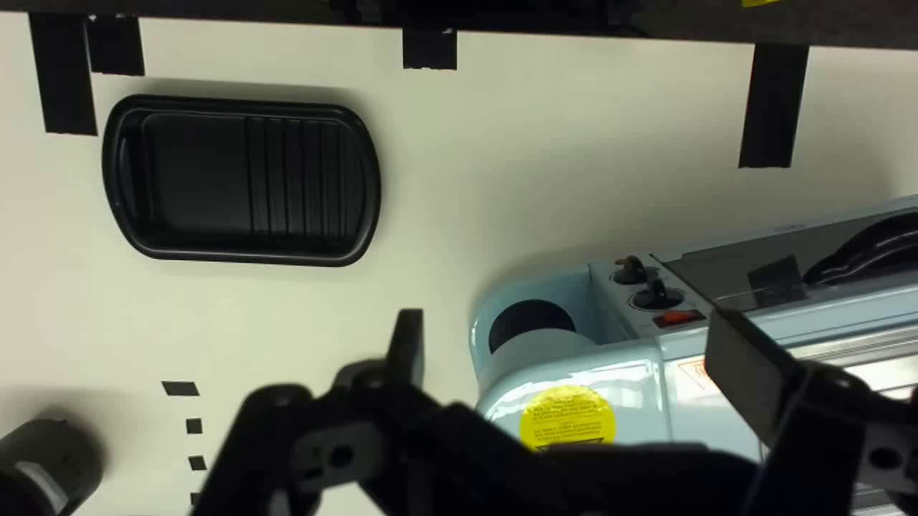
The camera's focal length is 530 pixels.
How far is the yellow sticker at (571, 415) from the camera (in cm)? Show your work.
True size: about 6.3 cm
Opposite edges: (520, 419), (613, 412)
Apparent size = sqrt((613 - 520)^2 + (419 - 412)^2) = 93 px
Depth = focal length * true size / apparent size = 530 * 6.3 / 93 = 35.9 cm
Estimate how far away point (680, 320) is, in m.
0.358
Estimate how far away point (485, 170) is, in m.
0.519
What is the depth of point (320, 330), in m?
0.572
